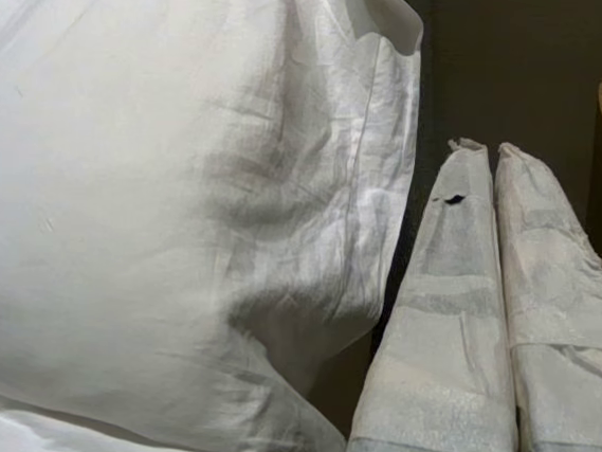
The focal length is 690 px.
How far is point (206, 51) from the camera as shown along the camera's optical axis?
0.39 metres

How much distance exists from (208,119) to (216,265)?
84 millimetres

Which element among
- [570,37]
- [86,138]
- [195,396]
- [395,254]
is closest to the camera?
[195,396]

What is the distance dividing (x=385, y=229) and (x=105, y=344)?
18.9cm

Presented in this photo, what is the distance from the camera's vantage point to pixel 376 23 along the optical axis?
455 millimetres

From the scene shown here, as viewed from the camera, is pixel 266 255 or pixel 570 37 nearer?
pixel 266 255

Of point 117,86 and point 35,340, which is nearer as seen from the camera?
point 35,340

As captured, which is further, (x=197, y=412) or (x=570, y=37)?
(x=570, y=37)

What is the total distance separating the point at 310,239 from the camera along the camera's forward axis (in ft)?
1.22

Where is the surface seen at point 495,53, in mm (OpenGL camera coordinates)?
(234, 206, -780)

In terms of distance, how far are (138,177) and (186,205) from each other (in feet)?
0.09

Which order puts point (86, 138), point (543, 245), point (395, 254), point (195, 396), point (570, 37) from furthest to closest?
point (570, 37)
point (395, 254)
point (86, 138)
point (195, 396)
point (543, 245)

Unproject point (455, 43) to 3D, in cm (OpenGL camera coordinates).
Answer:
(18.6, 21.7, -78.6)

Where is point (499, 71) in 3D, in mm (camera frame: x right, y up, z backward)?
(243, 188, -792)

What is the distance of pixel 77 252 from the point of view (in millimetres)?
311

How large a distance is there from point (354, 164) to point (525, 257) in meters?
0.34

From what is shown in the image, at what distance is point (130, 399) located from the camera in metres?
0.29

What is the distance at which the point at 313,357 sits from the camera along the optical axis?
0.37 metres

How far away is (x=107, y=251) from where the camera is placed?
309 millimetres

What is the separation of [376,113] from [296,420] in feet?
0.69

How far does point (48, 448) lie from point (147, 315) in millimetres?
64

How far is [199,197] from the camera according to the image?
324 millimetres

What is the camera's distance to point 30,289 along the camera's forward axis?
12.16 inches
